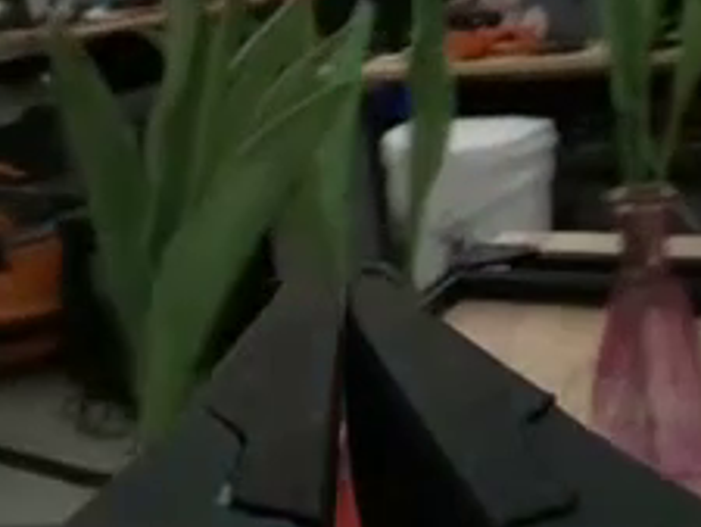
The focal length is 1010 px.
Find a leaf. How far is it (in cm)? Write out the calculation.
Pixel: (210, 251)
Endpoints: (138, 391), (307, 93)
Apparent size = √((307 − 138)² + (391 − 93)²) = 343 px
Physical size ≈ 8.1 cm
Distance = focal length × physical size / apparent size = 1010 × 8.1 / 343 = 23.9 cm
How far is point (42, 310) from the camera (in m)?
2.89
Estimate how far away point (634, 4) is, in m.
0.51
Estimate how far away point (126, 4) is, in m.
4.41
